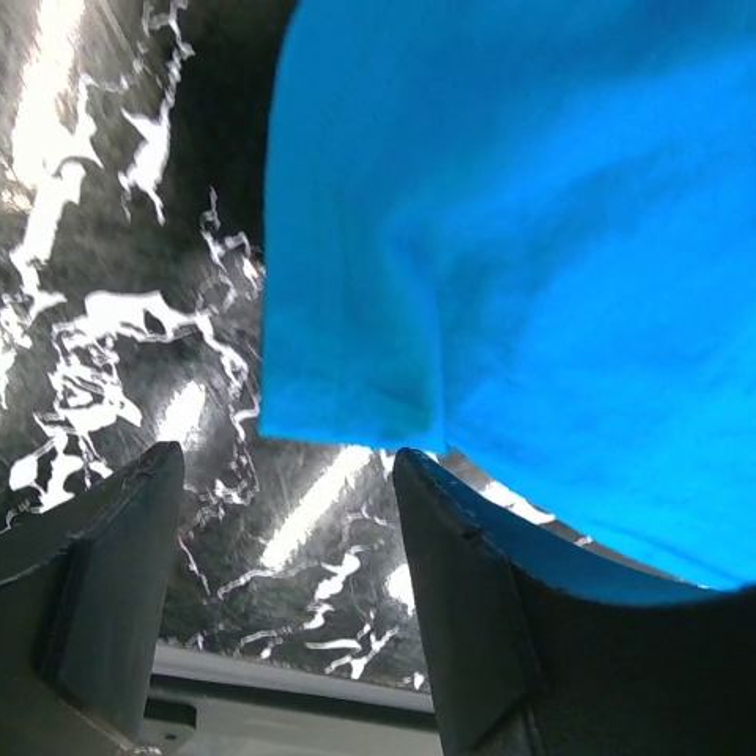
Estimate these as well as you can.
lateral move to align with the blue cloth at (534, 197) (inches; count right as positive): 2.0
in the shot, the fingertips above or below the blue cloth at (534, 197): below
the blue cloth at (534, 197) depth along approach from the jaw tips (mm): 28
